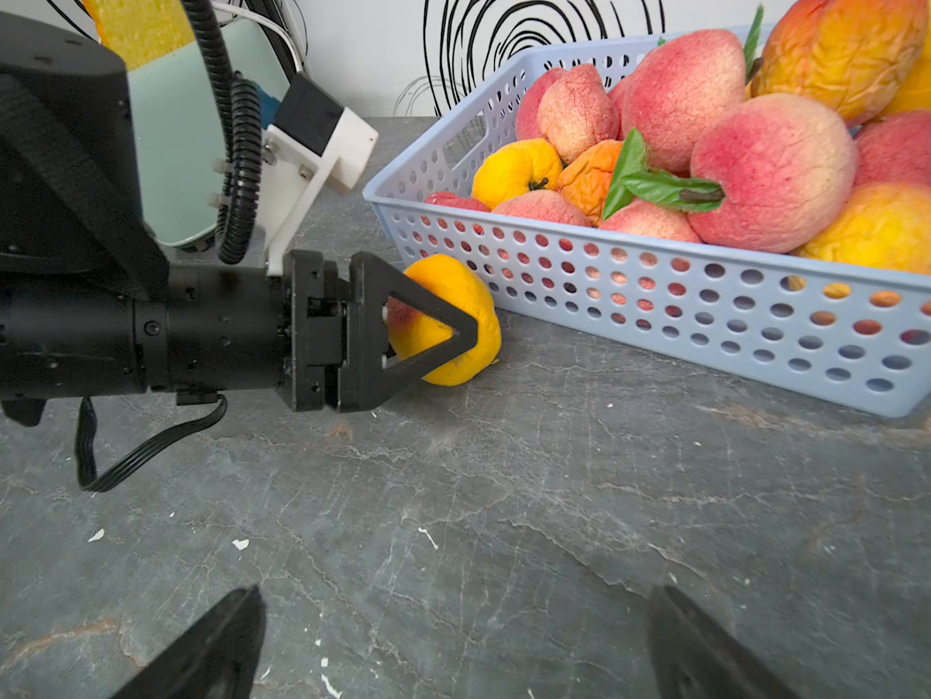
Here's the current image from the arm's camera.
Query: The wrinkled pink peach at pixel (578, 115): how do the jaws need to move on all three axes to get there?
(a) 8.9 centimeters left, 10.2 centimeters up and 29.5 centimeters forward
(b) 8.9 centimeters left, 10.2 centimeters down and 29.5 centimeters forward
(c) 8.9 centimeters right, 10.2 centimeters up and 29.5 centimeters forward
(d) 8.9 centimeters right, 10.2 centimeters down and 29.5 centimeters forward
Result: (c)
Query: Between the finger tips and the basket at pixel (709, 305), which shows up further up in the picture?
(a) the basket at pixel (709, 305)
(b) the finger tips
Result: (a)
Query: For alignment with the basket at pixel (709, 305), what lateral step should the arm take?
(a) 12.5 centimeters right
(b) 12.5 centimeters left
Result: (a)
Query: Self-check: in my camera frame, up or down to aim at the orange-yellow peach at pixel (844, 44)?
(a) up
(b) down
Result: (a)
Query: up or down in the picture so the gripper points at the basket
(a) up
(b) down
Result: (a)
